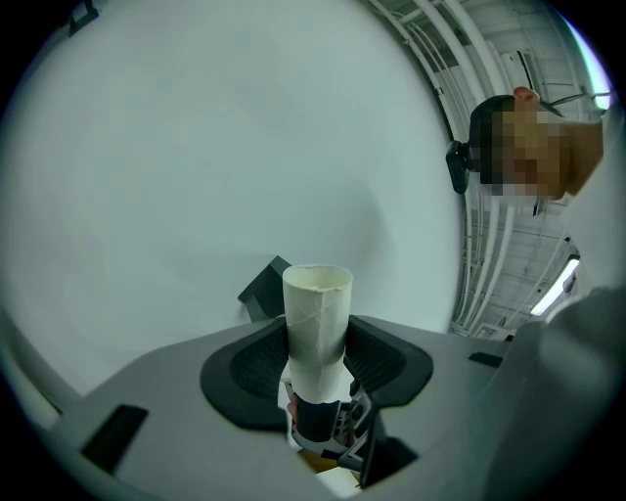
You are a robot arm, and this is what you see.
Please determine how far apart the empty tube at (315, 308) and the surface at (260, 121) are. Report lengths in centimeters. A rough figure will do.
That's roughly 27 cm.
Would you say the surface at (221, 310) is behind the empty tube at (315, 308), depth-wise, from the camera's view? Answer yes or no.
Yes.
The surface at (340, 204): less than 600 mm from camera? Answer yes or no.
Yes.
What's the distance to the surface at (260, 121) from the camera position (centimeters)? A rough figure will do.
Roughly 18 cm from the viewpoint.
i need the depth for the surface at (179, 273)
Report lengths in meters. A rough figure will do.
About 0.17 m.
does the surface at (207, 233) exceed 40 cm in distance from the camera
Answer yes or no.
No.
